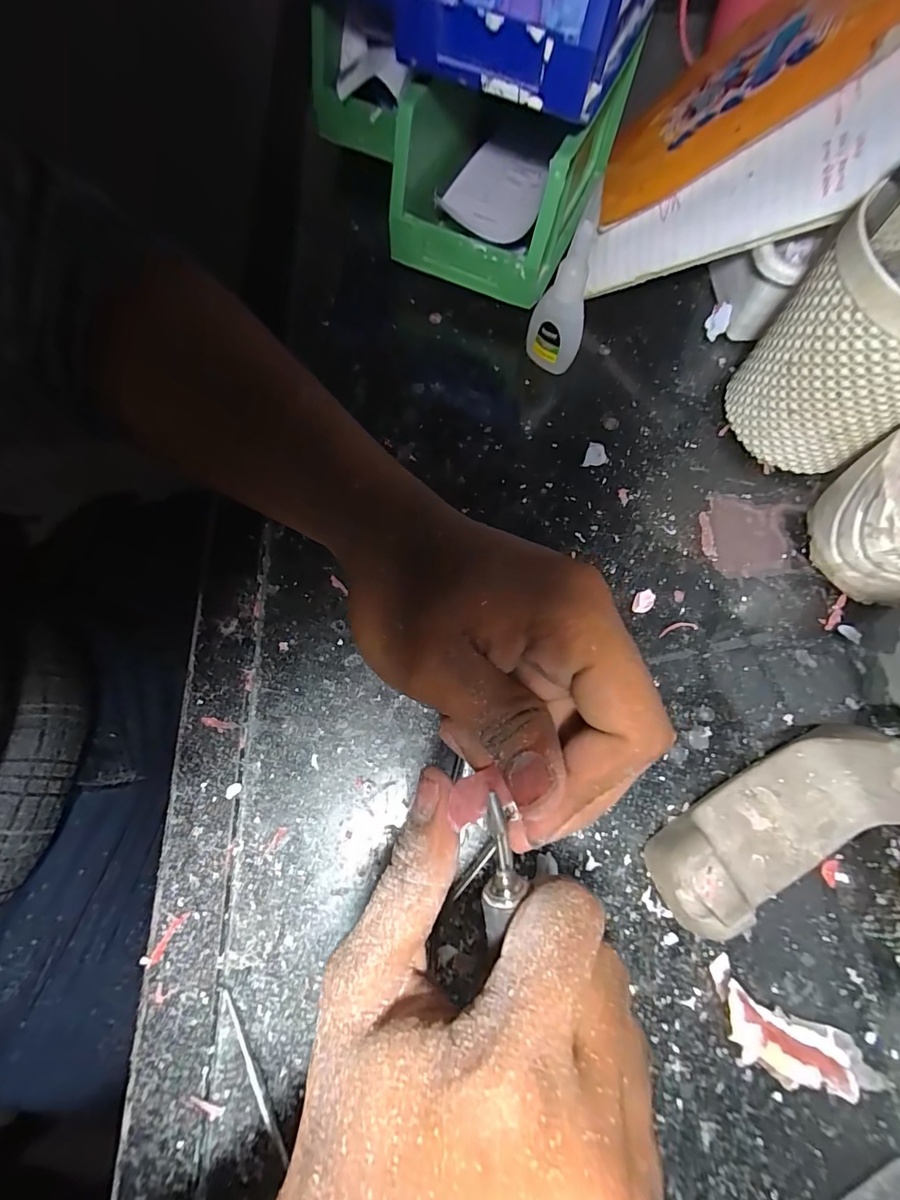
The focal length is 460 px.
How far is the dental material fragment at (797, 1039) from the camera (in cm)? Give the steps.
Endpoints: (728, 1009), (887, 1089)
Real size ≈ 7.6 cm
Size in the image = sqrt((887 - 728)^2 + (1089 - 1009)^2) = 178 px
Depth = focal length * real size / size in the image = 460 * 7.6 / 178 = 19.6 cm
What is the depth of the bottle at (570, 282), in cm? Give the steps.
Endpoints: (603, 175), (553, 374)
Real size ≈ 12.0 cm
Size in the image = sqrt((603 - 553)^2 + (374 - 175)^2) = 205 px
Depth = focal length * real size / size in the image = 460 * 12.0 / 205 = 26.9 cm
